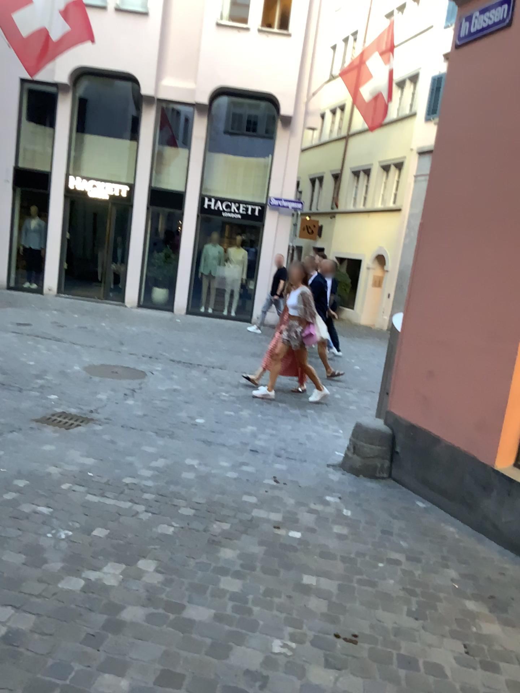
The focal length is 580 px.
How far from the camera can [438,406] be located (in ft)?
13.2

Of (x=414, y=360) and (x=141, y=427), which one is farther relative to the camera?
(x=141, y=427)

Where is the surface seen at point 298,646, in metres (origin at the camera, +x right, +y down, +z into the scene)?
(0.14, 1.15, 2.14)

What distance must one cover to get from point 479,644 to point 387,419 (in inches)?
91.7

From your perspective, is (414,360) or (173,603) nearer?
(173,603)

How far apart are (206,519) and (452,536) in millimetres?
1513

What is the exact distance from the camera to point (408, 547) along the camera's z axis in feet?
10.6

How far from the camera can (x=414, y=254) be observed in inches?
172

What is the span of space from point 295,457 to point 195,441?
2.70ft

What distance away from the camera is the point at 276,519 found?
3334 millimetres

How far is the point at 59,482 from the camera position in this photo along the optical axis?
342 centimetres

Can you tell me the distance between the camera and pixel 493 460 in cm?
347

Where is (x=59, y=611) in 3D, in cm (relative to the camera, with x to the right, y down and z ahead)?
(-74, 102, 215)

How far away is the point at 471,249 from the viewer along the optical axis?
12.5ft

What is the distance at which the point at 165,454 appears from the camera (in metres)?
4.23

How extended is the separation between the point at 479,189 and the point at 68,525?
10.5 ft

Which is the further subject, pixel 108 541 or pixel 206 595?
pixel 108 541

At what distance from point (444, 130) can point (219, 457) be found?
2.92 m

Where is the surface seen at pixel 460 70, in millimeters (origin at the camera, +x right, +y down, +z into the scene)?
(1410, -1881, 4027)

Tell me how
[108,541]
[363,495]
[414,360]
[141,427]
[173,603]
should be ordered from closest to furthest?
[173,603]
[108,541]
[363,495]
[414,360]
[141,427]

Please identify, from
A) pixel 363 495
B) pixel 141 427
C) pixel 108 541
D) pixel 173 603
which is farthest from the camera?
pixel 141 427

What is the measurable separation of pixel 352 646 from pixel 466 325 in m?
2.30

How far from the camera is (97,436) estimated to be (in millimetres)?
4430
